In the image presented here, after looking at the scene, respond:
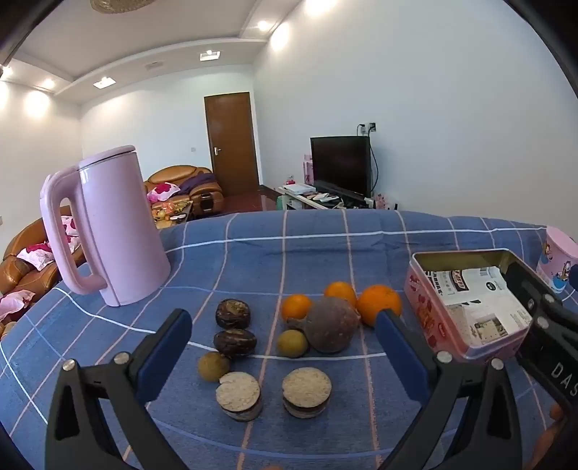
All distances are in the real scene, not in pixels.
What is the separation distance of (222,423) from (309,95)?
8.473 ft

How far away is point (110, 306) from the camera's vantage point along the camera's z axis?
250mm

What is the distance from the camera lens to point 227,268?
0.32 m

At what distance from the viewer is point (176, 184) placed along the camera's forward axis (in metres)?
3.22

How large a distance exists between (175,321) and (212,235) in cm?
26.9

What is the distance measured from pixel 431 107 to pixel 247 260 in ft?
4.41

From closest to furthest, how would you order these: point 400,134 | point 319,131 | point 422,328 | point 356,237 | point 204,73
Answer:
point 422,328 < point 356,237 < point 400,134 < point 319,131 < point 204,73

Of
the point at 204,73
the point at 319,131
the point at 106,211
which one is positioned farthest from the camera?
the point at 204,73

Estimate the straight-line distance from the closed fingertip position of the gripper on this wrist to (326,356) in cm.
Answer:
8.8

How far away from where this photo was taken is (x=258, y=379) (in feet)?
0.53

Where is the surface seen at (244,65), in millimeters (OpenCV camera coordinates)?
(-765, -3613, 3241)

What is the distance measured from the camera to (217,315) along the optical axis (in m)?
0.21

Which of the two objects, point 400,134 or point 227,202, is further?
point 227,202

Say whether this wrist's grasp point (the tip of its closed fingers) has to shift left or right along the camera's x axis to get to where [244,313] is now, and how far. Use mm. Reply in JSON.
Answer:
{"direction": "left", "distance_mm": 39}

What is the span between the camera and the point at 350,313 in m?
0.17

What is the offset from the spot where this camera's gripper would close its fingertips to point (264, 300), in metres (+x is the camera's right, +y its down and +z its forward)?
(-0.022, 0.028, 0.127)

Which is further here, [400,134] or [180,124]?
[180,124]

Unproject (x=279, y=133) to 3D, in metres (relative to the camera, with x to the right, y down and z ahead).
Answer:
(-0.041, -1.674, 2.945)

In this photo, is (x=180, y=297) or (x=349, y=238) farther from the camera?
(x=349, y=238)

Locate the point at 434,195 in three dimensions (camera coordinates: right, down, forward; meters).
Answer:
(0.902, -0.310, 1.068)

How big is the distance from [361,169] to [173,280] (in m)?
1.47

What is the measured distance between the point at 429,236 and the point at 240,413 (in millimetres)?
318

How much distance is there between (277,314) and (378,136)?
157.8 cm

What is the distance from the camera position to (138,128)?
2994 millimetres

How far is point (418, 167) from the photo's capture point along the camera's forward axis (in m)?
1.12

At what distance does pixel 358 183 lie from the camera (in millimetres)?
1516

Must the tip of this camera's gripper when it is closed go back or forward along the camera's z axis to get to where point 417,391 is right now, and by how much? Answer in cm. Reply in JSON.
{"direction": "back", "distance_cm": 7.4}
